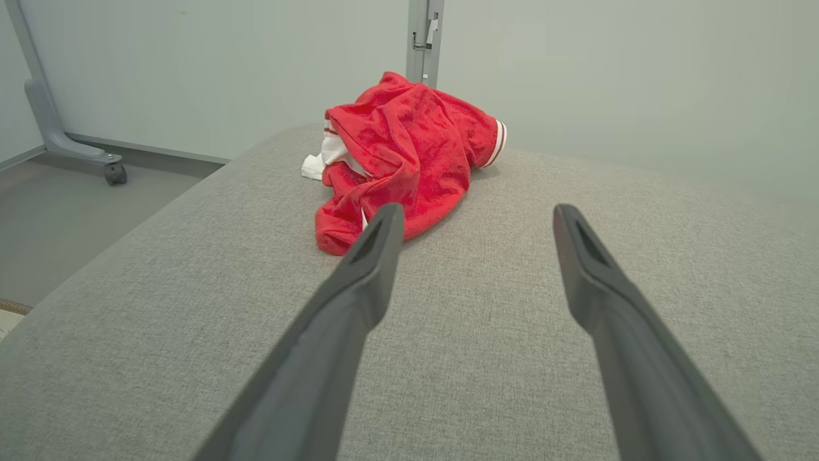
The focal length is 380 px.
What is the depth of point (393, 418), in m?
0.216
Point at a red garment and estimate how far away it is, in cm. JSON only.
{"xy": [405, 157], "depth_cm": 31.2}
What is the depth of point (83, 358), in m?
0.214
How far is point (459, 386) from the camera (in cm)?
23.2
